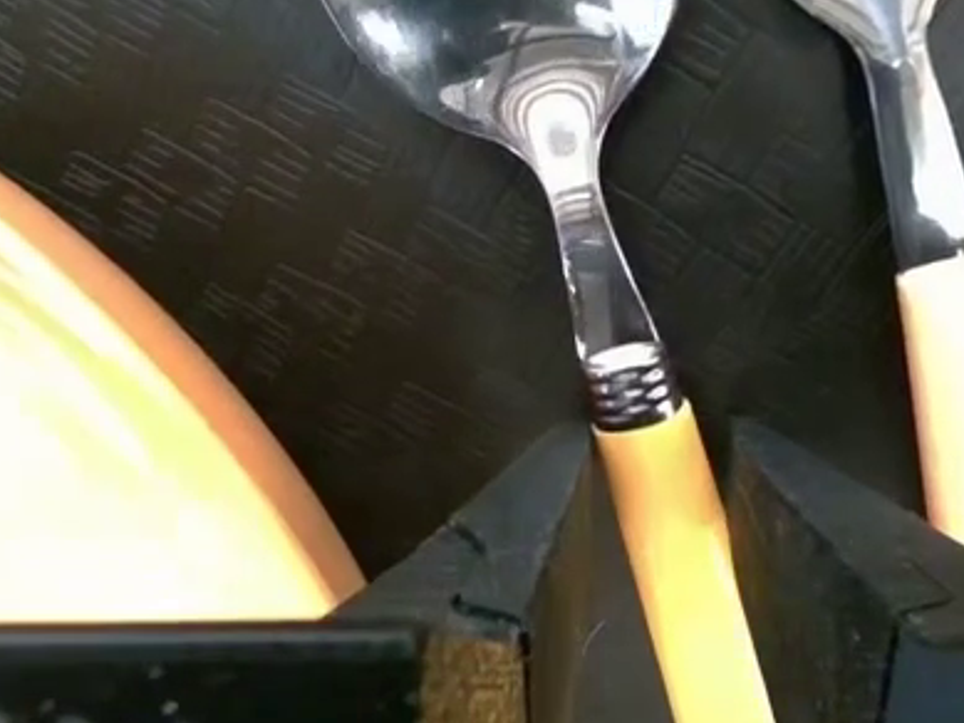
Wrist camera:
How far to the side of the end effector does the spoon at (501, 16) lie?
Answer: Left 21 mm
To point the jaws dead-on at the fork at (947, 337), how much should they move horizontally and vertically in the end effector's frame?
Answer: Right 31 mm; up 20 mm
